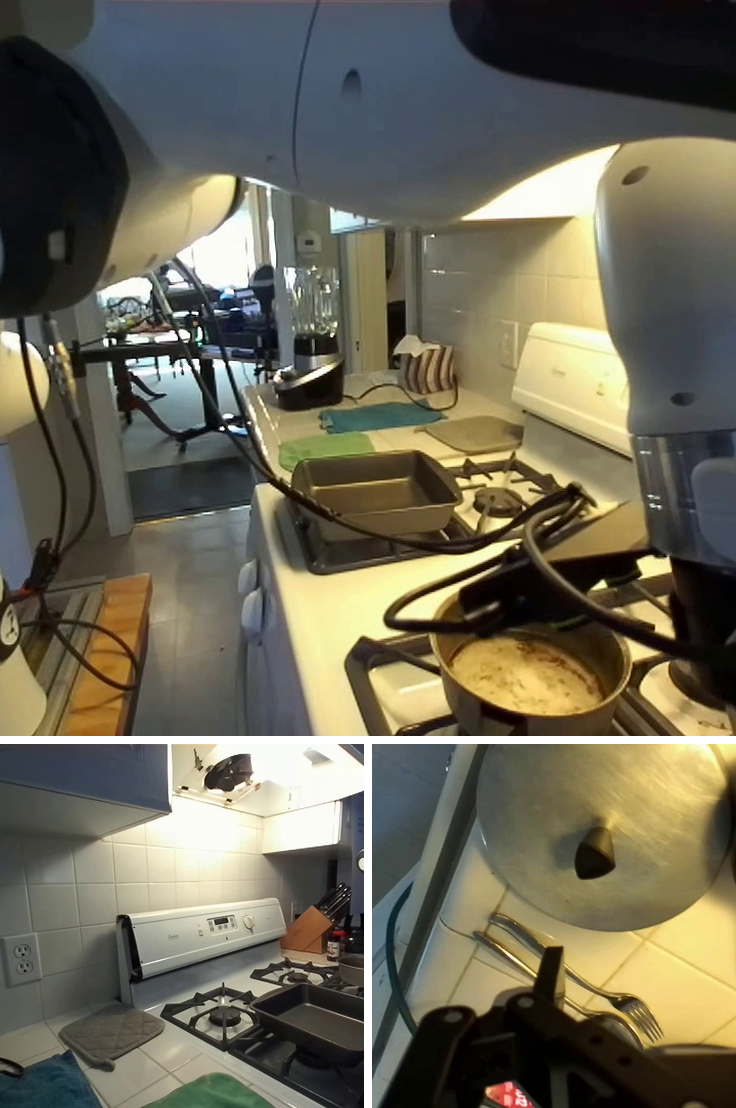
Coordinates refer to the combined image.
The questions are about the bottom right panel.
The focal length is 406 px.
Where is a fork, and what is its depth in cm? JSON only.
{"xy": [634, 1011], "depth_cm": 36.4}
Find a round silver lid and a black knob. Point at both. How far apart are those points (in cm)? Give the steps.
Round silver lid: pixel (651, 791), depth ≈ 22.2 cm
Black knob: pixel (595, 855), depth ≈ 21.1 cm
Difference across the image ≈ 4.8 cm
Depth difference = 22.2 - 21.1 = 1.1 cm
Straight-line distance = √(difference across the image² + depth difference²) = √(4.8² + 1.1²) = 4.9 cm
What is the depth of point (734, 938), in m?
0.303
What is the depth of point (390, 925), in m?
0.480
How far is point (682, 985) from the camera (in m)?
0.340
